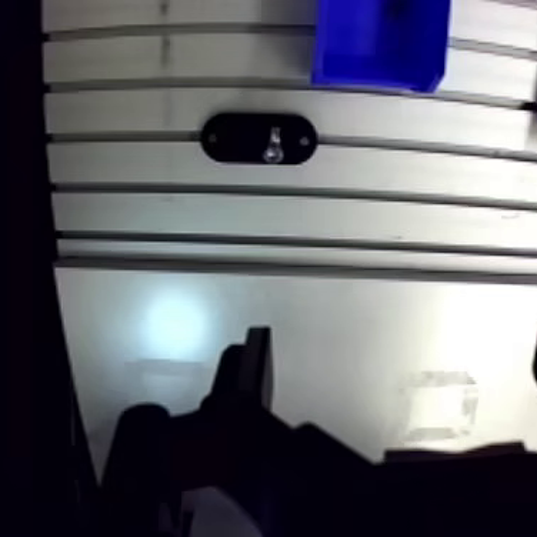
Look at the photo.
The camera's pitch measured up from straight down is 21°.
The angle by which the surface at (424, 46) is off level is 79°.
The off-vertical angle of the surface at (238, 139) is 72°.
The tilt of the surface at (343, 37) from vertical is 87°.
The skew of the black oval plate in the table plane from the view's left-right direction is 0°.
